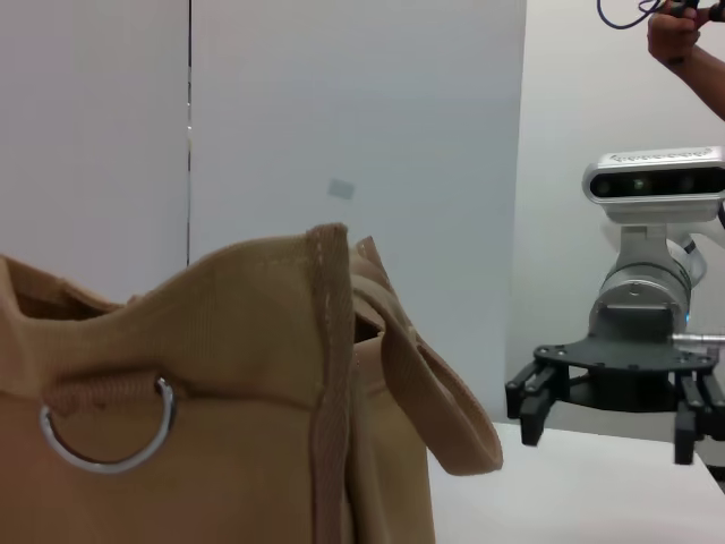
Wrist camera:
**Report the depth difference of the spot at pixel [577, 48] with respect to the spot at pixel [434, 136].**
4 feet

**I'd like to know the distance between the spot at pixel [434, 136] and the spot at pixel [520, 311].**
4 feet

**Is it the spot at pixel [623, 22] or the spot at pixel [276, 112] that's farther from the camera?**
The spot at pixel [623, 22]

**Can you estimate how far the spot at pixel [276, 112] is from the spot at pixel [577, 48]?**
5 feet

